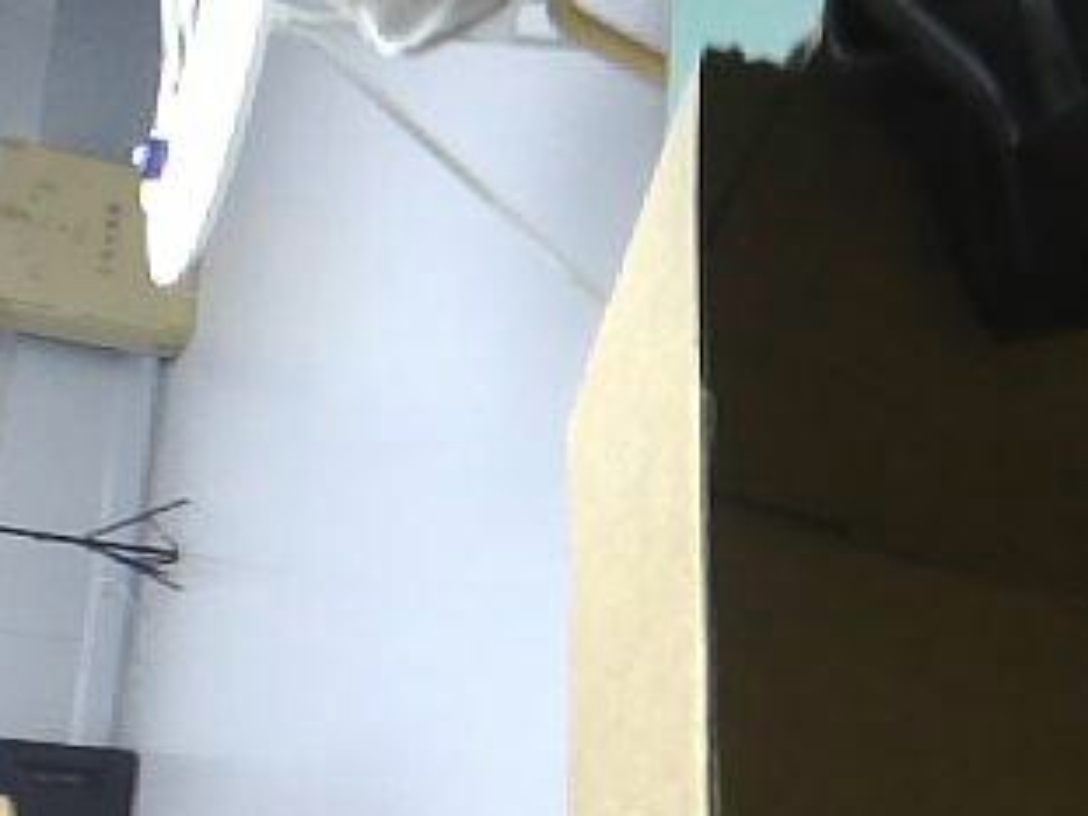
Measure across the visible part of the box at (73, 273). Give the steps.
Real size ≈ 66.9 cm
Edge pixels: (63, 336), (94, 160)
Apparent size = √((94 − 63)² + (336 − 160)²) = 179 px
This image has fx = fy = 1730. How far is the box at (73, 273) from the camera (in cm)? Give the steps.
Distance from the camera = focal length × real size / apparent size = 1730 × 66.9 / 179 = 646.6 cm
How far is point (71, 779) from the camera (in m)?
6.042
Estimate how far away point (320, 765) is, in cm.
418.0
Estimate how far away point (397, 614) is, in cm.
391.2
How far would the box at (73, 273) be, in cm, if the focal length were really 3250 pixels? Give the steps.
Distance from the camera = focal length × real size / apparent size = 3250 × 66.9 / 179 = 1214.7 cm
